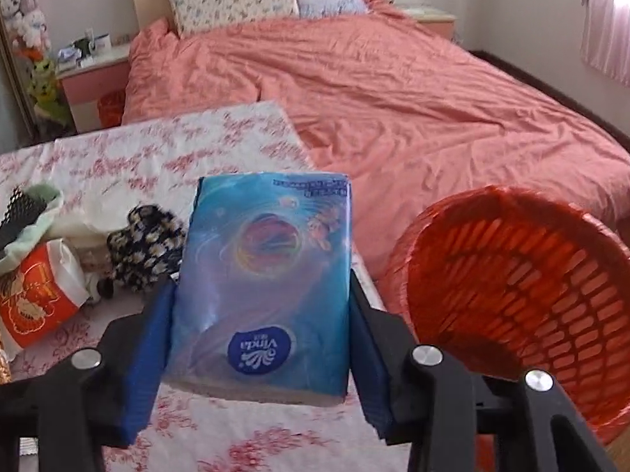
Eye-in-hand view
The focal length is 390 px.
Input: After a pan to centre the red basket located at <514, 280> that stops halfway, on which side of centre does the red basket located at <514, 280> remain, right or left?
Output: right
Input: If one sentence says the red basket located at <514, 280> is not left of centre and another says the red basket located at <514, 280> is not right of centre, which sentence is wrong, the second or the first?
Output: the second
